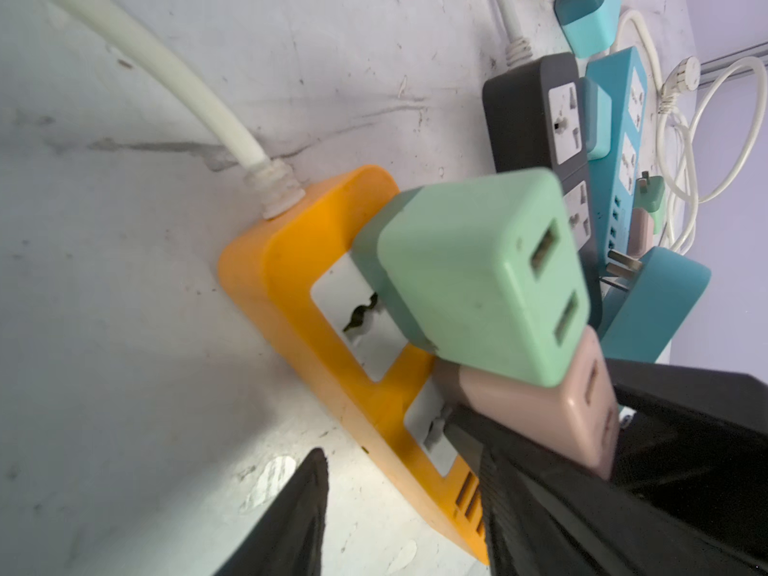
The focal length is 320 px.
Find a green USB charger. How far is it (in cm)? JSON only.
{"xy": [476, 250], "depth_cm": 5.5}
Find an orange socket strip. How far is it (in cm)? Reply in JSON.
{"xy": [271, 265], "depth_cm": 7.2}
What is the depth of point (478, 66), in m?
0.17
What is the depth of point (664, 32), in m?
0.41
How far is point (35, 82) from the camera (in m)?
0.07
